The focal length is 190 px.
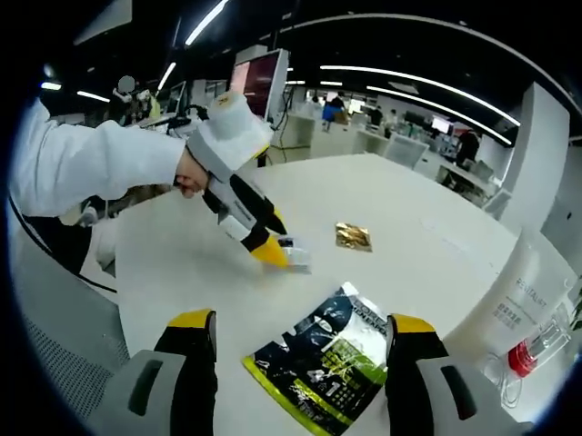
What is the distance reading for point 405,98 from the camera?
345.6 centimetres

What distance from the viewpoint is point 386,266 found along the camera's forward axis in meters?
0.280

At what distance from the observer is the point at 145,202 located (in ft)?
1.112

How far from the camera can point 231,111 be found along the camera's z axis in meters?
0.135

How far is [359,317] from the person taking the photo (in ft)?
0.655

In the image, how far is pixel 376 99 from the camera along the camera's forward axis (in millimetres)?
3865

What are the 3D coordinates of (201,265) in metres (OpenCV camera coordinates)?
(-0.139, 0.054, 0.235)

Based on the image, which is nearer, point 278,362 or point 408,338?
point 408,338

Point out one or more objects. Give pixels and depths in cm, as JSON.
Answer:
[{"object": "green-black pouch", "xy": [327, 363], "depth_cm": 15.3}]

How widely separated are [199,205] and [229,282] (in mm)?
210

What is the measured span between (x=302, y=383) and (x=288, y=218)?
273 mm

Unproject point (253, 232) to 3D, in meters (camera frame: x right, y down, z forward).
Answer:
(-0.053, 0.007, 0.203)

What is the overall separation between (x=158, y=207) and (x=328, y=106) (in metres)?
3.076

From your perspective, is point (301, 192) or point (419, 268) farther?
point (301, 192)

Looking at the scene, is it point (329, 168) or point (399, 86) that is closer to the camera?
point (329, 168)

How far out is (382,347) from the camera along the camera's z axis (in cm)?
16.9

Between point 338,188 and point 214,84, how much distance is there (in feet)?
16.254

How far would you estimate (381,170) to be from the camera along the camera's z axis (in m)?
0.738
